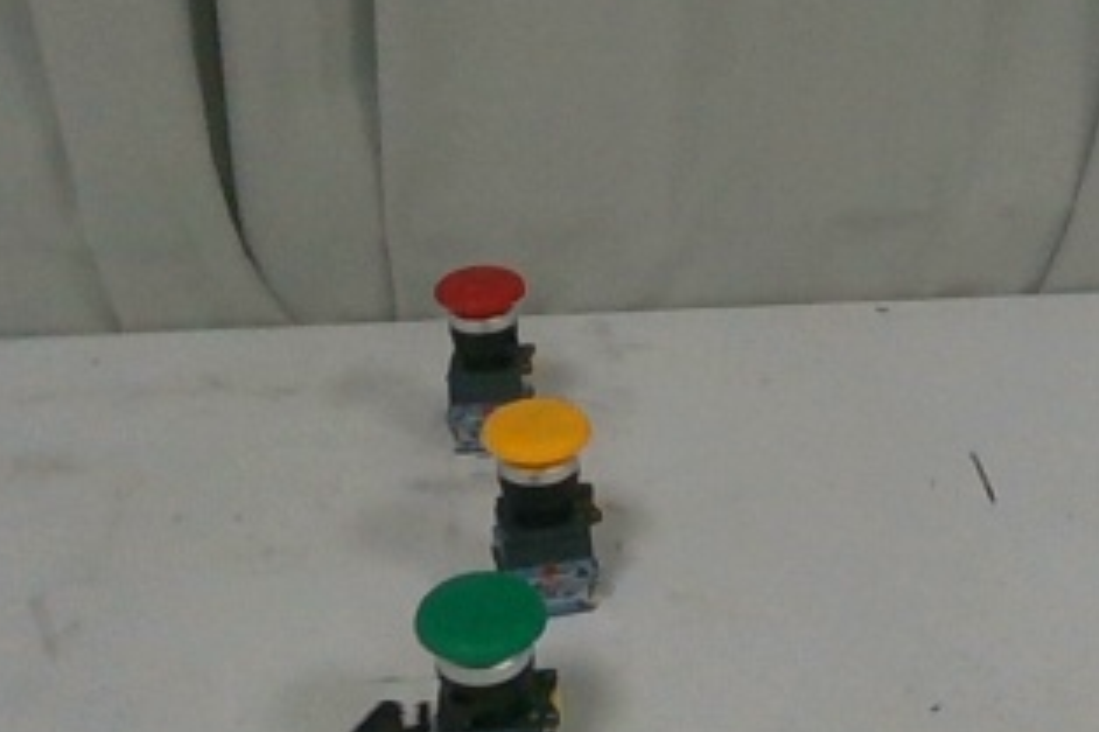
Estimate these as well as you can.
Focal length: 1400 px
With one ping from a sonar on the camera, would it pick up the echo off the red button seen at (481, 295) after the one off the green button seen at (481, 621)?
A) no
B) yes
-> B)
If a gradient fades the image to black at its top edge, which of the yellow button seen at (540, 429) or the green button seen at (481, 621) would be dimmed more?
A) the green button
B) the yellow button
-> B)
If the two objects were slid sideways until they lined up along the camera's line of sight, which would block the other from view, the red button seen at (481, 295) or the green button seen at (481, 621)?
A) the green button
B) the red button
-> A)
